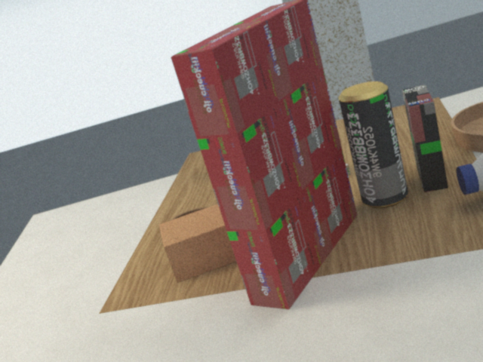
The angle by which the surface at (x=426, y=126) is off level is 90 deg.
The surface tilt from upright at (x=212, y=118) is 0 deg.
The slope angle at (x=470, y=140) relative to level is 85 deg.
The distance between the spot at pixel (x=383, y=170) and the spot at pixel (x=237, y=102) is 0.23 metres.
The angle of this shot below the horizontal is 21 deg.
